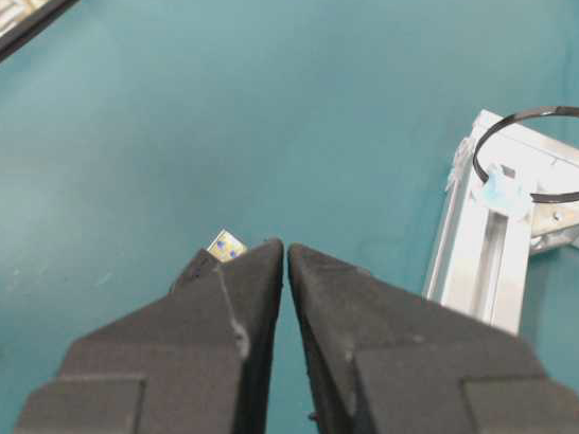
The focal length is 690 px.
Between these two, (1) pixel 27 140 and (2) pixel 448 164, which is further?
(2) pixel 448 164

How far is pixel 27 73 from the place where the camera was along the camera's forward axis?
29.8 cm

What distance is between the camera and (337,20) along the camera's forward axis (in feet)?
1.236

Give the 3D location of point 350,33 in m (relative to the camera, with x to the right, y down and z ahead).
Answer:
(0.033, -0.098, 0.372)

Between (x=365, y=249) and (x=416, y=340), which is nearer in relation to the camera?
(x=416, y=340)

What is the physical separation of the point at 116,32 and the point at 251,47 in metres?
0.066

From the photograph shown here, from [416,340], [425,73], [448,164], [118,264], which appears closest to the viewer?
[416,340]

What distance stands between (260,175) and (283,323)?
0.236 ft

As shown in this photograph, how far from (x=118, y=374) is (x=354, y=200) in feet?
0.749

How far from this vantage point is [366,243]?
281mm

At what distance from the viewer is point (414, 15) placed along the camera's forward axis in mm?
395

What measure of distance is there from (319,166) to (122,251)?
9.7 centimetres

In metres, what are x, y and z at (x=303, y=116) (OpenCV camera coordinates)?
(0.007, -0.047, 0.322)

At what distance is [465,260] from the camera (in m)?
0.254

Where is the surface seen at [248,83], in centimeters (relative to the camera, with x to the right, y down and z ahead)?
(-1.9, -6.4, 32.8)

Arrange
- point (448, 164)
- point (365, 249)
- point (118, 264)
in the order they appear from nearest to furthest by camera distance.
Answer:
point (118, 264)
point (365, 249)
point (448, 164)

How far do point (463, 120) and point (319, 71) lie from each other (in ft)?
0.249

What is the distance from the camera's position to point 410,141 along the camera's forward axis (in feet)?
1.076

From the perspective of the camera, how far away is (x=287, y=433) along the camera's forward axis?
224mm

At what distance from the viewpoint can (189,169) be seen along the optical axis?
0.939 ft

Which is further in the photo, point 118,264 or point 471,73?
point 471,73

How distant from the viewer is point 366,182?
0.304m

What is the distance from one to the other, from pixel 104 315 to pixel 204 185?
0.072 metres
